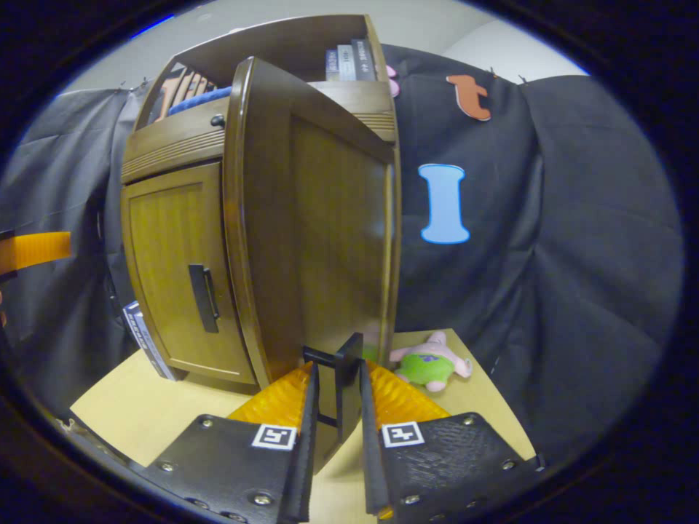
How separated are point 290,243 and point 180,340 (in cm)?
39.4

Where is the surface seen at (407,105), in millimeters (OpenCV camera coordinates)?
(219, -642, 653)

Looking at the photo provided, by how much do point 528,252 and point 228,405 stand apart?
112.7 cm

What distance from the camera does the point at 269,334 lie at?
0.400 feet

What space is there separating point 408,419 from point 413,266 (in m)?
0.76

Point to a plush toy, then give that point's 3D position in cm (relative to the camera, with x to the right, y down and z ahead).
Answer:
[429, 362], at (19.8, 27.2, 49.6)

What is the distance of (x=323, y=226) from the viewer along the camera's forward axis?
0.17 metres

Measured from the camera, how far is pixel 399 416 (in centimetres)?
7.7

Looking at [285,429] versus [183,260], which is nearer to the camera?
[285,429]

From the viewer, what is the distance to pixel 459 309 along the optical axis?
2.742 feet

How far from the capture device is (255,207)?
4.26 inches

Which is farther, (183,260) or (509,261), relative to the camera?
(509,261)

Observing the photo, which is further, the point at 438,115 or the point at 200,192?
the point at 438,115

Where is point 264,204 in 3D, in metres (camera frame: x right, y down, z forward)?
(-0.044, -0.034, 0.114)

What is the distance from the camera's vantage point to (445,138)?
2.197 feet

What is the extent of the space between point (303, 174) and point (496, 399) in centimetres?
64.0

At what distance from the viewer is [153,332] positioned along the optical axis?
33.3 centimetres

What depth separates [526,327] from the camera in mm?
770
